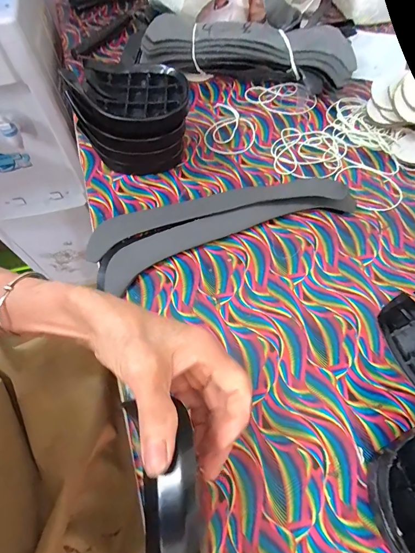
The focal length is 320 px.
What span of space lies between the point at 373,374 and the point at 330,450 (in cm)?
8.0

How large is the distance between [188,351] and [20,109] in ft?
1.95

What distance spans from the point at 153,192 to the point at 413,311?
30.7 centimetres

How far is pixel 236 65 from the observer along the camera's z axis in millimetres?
496

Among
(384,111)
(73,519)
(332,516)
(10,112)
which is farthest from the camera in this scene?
(10,112)

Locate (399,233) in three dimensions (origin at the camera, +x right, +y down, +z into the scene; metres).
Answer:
(0.223, -0.050, 0.377)

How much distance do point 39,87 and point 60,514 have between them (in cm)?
62.5

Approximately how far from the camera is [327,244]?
368 mm

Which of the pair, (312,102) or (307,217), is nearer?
(307,217)

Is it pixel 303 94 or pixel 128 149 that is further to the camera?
pixel 303 94

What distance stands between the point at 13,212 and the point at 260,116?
24.18 inches

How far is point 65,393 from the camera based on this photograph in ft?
1.21

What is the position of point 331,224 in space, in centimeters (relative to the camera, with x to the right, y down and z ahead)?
(14.5, -6.0, 37.9)

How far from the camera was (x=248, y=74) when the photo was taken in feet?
1.66

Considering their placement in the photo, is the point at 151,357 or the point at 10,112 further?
the point at 10,112

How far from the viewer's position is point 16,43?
0.48 m

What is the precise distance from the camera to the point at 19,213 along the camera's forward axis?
2.525 feet

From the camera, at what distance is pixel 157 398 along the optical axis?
205 mm

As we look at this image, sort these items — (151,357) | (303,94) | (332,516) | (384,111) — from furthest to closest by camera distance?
(303,94), (384,111), (332,516), (151,357)

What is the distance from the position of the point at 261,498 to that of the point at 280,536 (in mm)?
27

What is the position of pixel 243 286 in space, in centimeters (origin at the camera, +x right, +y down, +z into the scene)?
(3.9, 1.0, 34.6)

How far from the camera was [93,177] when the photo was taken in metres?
0.42

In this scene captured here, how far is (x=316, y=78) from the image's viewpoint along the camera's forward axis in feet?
1.56
